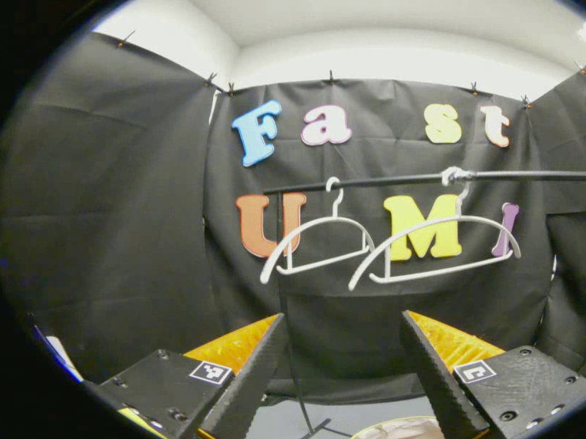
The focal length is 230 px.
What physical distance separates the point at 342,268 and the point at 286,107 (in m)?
0.835

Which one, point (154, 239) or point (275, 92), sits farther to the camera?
point (275, 92)

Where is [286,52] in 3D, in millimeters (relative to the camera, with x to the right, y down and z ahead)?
(-191, -1657, 1542)

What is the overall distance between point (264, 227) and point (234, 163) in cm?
35.8

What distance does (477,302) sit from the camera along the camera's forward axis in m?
0.699

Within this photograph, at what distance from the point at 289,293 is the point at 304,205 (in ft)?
1.340

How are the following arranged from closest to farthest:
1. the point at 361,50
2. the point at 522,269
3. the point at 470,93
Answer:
the point at 522,269
the point at 470,93
the point at 361,50

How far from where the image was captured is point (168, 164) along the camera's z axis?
80.5cm

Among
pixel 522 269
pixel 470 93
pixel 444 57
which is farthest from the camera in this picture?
pixel 444 57

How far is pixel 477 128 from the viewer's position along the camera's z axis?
0.710m

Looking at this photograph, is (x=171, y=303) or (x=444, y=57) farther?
(x=444, y=57)

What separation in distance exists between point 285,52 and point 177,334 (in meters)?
2.308

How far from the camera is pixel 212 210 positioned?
98.2 centimetres

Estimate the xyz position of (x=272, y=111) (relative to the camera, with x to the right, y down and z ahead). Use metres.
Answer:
(-0.120, -0.551, 0.960)

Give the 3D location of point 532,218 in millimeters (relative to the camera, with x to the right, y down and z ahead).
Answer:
(985, 0, 580)

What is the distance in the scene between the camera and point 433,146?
779mm

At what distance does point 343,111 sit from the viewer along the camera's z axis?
2.942ft

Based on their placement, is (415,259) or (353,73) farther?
(353,73)

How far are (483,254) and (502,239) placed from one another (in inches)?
4.79

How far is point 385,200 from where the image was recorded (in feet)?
2.689

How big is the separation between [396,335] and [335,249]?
0.511 metres

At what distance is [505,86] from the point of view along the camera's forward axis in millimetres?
709

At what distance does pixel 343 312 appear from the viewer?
84.8 cm
